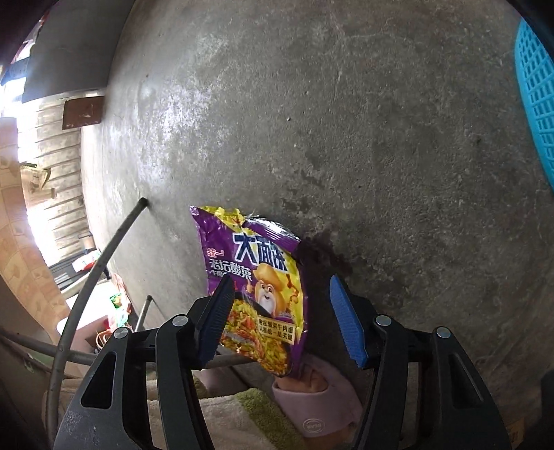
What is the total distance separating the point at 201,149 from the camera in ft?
0.80

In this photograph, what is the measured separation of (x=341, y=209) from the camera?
0.17 meters

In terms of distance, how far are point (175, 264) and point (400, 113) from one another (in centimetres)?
40.8

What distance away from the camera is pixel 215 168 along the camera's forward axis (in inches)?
9.32

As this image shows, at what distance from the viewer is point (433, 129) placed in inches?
4.50

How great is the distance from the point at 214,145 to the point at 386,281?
23.2 centimetres

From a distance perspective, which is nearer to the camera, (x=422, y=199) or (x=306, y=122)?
(x=422, y=199)

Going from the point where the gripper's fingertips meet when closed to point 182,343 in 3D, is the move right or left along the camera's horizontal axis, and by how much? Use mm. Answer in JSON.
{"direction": "left", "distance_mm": 37}

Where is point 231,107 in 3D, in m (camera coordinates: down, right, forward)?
(-0.130, -0.057, 0.201)

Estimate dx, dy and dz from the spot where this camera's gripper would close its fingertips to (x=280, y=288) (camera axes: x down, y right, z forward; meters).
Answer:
(0.023, -0.004, 0.071)

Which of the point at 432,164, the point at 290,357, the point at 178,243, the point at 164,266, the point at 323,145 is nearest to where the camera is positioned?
the point at 432,164

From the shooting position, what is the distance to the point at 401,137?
13.0cm

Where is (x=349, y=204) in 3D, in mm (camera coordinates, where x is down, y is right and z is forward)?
(-19, 54, 167)

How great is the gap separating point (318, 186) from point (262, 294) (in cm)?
12.7

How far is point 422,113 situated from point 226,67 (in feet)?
0.69

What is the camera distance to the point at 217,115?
8.44 inches

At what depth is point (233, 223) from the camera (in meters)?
0.21

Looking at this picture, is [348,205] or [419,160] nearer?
[419,160]

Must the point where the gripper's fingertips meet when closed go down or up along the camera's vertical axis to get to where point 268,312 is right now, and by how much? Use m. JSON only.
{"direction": "down", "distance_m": 0.056}

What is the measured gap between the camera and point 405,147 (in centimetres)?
13.1

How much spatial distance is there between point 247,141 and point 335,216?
116 mm

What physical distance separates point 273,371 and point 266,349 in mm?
34

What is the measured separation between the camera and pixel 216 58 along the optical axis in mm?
193

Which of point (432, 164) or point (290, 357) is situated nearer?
point (432, 164)

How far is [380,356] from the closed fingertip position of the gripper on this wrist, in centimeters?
8.0

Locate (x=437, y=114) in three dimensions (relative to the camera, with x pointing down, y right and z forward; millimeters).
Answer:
(-83, 113, 109)

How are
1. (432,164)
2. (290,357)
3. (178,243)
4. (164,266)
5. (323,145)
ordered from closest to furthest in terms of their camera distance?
(432,164) → (323,145) → (290,357) → (178,243) → (164,266)
